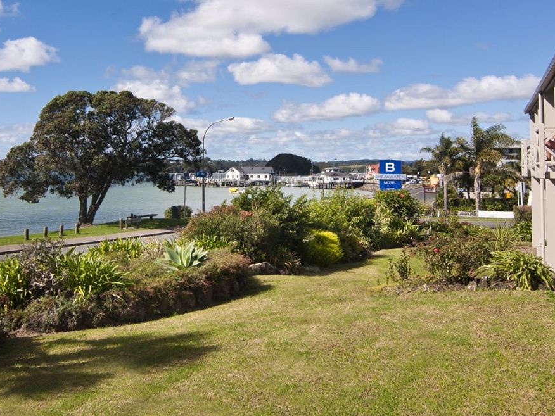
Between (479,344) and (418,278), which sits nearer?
(479,344)

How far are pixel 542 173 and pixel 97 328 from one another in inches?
475

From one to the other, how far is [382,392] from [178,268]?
7278 millimetres

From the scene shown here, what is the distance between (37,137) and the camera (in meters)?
38.4

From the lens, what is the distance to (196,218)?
54.5 ft

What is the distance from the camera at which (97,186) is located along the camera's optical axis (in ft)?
133

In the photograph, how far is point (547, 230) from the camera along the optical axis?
15322mm

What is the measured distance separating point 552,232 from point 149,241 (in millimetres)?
10403

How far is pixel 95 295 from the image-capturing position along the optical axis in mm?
9484

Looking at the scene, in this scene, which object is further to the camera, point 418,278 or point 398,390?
point 418,278

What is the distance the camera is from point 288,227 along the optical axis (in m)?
17.7

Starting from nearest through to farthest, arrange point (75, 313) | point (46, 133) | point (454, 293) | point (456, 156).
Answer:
1. point (75, 313)
2. point (454, 293)
3. point (46, 133)
4. point (456, 156)

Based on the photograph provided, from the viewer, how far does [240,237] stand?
52.0 feet

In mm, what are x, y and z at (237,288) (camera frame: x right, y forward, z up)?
(-912, 12652, -1799)

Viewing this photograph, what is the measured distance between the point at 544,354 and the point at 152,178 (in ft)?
126

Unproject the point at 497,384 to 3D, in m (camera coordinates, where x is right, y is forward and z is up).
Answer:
(2.17, 5.88, -1.76)

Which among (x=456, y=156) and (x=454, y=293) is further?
(x=456, y=156)

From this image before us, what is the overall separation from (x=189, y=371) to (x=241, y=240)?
9.61 metres

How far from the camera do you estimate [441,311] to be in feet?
30.3

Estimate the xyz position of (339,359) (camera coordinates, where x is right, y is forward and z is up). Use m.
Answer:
(0.72, 6.73, -1.78)

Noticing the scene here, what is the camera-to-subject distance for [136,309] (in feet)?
32.3

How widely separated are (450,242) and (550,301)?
2883 mm

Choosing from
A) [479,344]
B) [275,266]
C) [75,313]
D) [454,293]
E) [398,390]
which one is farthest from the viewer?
[275,266]
